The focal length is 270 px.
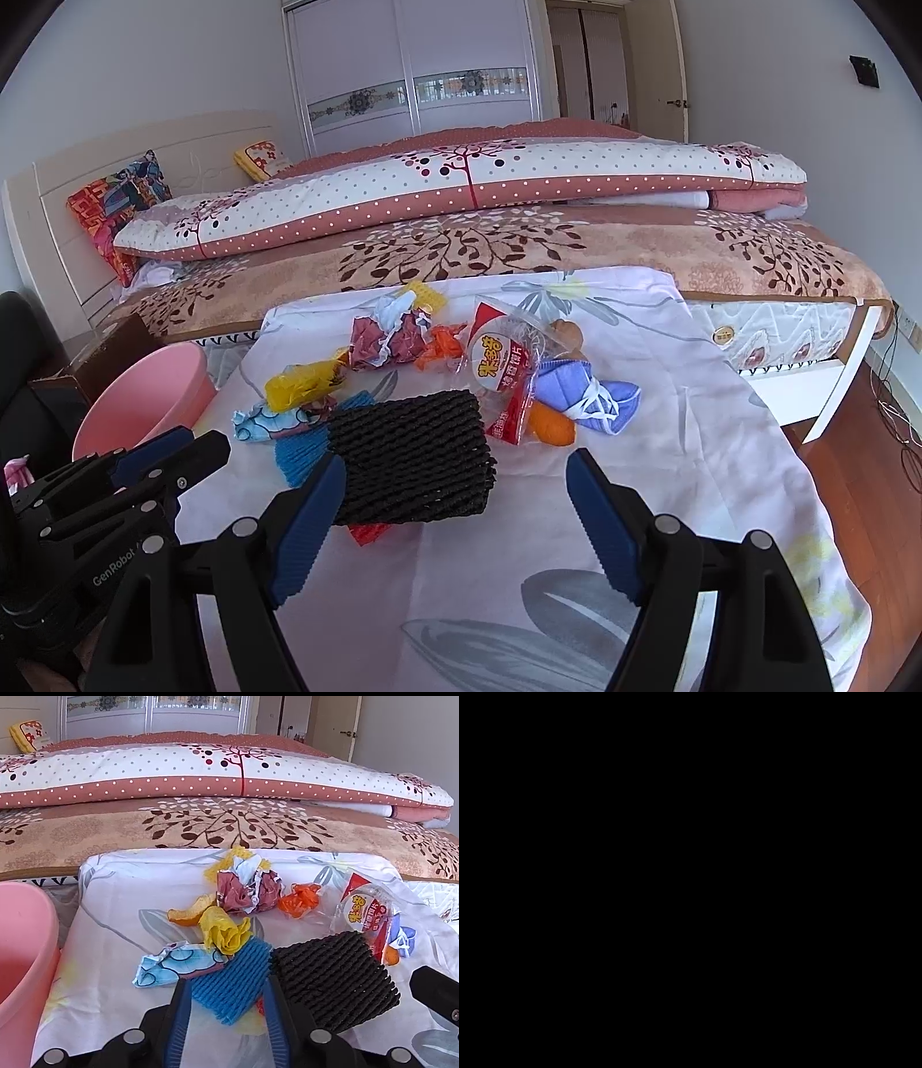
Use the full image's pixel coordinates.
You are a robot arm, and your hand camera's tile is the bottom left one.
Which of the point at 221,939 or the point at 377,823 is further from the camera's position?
the point at 377,823

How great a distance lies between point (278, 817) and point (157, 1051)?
53.9 cm

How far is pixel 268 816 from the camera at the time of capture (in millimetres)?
551

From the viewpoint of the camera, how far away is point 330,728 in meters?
2.682

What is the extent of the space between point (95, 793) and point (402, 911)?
631mm

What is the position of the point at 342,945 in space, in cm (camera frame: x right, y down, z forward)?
(9.5, 5.1, 21.0)

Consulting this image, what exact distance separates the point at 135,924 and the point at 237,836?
0.250m

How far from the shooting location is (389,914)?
23.5cm

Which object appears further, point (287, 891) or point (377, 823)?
point (377, 823)

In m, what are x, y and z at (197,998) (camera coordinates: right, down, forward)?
(-0.024, 0.087, 0.191)

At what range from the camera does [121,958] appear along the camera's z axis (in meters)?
0.225

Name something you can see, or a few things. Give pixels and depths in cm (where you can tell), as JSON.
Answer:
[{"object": "blue foam net", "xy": [233, 978]}, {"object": "floral-sheeted table", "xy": [120, 943], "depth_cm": 24.0}, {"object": "yellow bag", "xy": [223, 930], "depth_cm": 19.7}, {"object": "patterned wrapper", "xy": [165, 964], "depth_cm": 19.9}, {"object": "black foam net", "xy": [332, 978]}, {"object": "orange wrapper", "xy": [299, 898], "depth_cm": 28.5}]

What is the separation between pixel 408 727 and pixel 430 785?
154.5cm

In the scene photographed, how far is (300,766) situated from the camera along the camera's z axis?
24.71 inches

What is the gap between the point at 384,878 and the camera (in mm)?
422

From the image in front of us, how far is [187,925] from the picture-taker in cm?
26.5

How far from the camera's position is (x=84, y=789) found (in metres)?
0.526

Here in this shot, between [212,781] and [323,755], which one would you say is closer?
[212,781]
